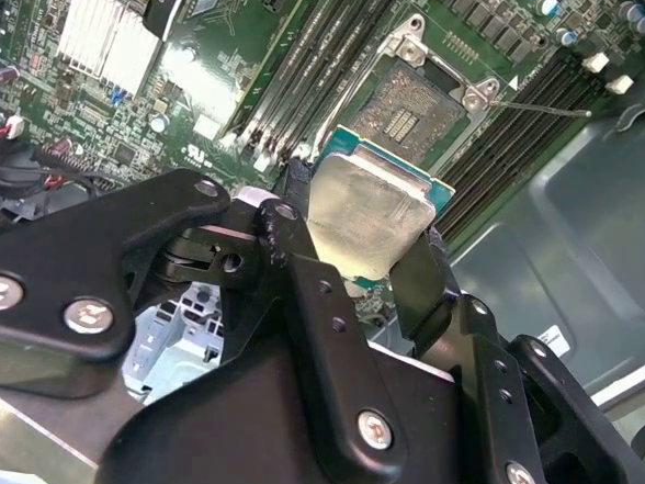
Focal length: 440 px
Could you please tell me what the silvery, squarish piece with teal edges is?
It is a computer processor.
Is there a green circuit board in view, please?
Yes, there is.
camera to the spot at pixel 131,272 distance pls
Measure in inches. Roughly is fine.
3 in
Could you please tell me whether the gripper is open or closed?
Closed around an object.
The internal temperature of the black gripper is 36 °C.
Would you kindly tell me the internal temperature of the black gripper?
The internal temperature of the black gripper is 36 °C.
